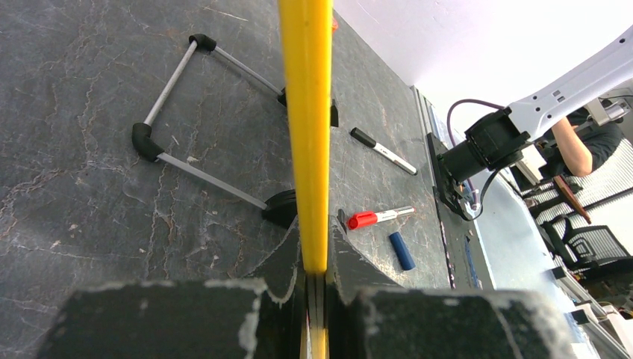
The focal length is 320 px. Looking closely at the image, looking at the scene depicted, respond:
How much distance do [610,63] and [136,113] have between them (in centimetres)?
54.3

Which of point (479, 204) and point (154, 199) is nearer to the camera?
point (154, 199)

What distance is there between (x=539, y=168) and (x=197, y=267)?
1.668 meters

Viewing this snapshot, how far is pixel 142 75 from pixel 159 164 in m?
0.076

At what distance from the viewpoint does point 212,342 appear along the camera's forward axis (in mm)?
31

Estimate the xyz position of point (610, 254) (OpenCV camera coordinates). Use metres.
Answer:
(2.235, 0.567, 2.477)

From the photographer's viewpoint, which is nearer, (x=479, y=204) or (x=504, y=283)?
(x=504, y=283)

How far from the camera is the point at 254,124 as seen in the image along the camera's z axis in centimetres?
29.6

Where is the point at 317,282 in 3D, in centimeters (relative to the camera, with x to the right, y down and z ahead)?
(-0.1, 2.8, 9.1)

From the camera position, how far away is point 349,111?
458 millimetres

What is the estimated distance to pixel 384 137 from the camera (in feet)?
1.630

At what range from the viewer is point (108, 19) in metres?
0.240

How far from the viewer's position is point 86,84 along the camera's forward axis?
200 millimetres

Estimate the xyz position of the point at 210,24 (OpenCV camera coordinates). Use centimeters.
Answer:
(-11.4, -16.0, 32.9)

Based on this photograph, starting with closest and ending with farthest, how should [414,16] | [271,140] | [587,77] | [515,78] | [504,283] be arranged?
[271,140], [587,77], [504,283], [414,16], [515,78]

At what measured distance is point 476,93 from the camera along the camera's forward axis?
2.706ft

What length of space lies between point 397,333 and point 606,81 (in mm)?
550

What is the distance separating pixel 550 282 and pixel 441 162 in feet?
1.454

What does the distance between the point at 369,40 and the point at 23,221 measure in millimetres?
734

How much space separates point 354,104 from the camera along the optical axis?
0.486 metres

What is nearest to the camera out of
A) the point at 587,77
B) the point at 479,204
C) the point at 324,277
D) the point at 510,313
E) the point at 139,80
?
the point at 510,313

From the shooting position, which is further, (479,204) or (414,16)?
(414,16)

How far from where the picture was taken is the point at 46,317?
0.134 meters
